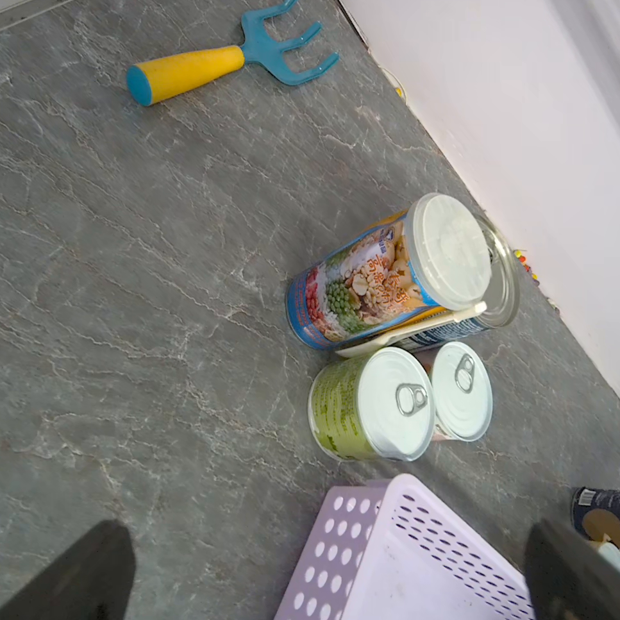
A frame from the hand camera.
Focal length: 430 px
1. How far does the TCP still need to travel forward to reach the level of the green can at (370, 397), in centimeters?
The axial distance from the jaws to the green can at (370, 397) is 17.3 centimeters.
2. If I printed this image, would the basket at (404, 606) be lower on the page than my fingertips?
Yes.
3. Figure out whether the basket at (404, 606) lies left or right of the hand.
In the photo, the basket at (404, 606) is found to the right of the gripper.
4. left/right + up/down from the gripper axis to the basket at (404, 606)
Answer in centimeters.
To center the basket at (404, 606) on the tool axis, the gripper moves 6.5 centimeters right and 26.8 centimeters down.
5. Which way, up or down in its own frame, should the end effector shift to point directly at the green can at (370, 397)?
For pointing at the green can at (370, 397), the required vertical shift in the gripper frame is down.
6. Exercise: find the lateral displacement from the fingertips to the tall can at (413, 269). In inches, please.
The lateral move that lines the hand up with the tall can at (413, 269) is 2.0 inches right.
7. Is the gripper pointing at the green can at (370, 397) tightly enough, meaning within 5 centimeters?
no
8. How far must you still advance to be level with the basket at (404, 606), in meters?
Only counting the approach direction, the basket at (404, 606) is forward of the fingertip plane by 0.138 meters.
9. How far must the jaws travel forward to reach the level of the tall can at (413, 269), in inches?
The along-axis distance from the fingertips to the tall can at (413, 269) works out to 6.3 inches.
